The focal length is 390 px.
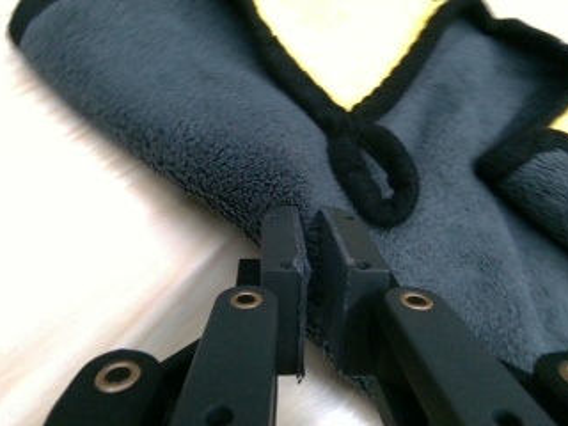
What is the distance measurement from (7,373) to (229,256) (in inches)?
2.70

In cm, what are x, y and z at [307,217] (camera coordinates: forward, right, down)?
(9.9, 0.6, 0.1)

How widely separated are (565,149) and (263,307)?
0.12 meters

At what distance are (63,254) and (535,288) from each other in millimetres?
139

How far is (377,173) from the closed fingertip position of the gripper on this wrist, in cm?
3.0

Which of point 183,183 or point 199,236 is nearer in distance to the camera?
point 183,183

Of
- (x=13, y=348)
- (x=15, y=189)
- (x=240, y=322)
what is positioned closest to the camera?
(x=240, y=322)

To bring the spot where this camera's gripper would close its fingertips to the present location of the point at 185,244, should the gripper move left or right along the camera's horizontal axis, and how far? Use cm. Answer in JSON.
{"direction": "left", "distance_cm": 3.9}

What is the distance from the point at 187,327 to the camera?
115 millimetres

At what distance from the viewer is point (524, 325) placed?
3.83 inches

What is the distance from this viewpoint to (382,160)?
12.0 cm

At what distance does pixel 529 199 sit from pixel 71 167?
151 mm

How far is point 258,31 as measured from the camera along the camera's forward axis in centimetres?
14.2

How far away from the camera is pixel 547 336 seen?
10.0cm

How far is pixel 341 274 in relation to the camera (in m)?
0.08

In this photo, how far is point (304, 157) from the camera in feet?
0.35

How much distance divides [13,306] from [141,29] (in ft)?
0.32

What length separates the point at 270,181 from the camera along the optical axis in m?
0.10

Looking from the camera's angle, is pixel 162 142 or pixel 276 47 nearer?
pixel 162 142

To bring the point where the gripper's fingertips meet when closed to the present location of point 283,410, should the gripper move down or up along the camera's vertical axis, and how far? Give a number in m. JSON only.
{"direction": "down", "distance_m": 0.049}

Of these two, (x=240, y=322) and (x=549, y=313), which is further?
(x=549, y=313)

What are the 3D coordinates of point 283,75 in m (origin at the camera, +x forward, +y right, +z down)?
(0.134, 0.000, -0.048)

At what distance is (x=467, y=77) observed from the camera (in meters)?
0.17

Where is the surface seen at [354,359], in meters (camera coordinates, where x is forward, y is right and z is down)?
(0.077, 0.014, 0.029)

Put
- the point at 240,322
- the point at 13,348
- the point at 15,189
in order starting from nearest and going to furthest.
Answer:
the point at 240,322 < the point at 13,348 < the point at 15,189

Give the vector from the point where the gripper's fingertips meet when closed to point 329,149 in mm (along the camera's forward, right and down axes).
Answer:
(6, 7, -27)

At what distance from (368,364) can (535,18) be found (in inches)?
9.73
